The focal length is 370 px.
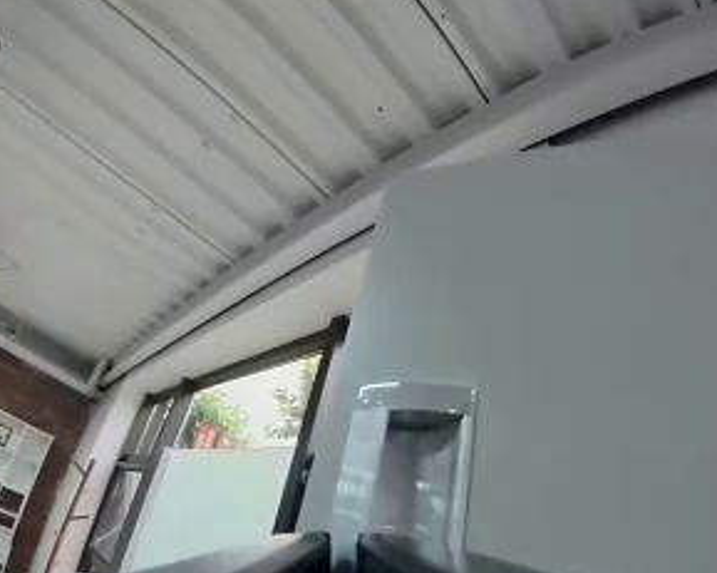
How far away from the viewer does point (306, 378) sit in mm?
1825

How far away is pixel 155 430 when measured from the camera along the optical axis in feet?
9.191

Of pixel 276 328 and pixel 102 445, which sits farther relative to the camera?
pixel 102 445

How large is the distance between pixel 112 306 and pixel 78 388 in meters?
1.775

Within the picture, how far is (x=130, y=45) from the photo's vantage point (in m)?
1.221

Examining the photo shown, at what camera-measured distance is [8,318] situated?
10.315 ft

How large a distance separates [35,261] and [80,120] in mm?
1646

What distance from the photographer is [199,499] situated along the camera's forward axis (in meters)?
1.782

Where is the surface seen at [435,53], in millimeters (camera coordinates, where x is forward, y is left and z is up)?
(1142, -246, 752)

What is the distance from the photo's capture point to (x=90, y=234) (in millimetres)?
2090

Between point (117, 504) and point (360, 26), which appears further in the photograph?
point (117, 504)

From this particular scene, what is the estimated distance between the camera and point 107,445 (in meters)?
2.949

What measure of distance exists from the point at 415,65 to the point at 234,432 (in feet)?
6.508

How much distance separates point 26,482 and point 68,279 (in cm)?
238.8

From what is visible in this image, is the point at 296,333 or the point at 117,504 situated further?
the point at 117,504

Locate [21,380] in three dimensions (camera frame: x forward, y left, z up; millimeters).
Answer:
(3181, 3745, -890)

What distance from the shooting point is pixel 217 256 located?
2.088 metres

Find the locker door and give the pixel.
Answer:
(656,398)

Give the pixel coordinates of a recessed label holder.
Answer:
(405, 450)
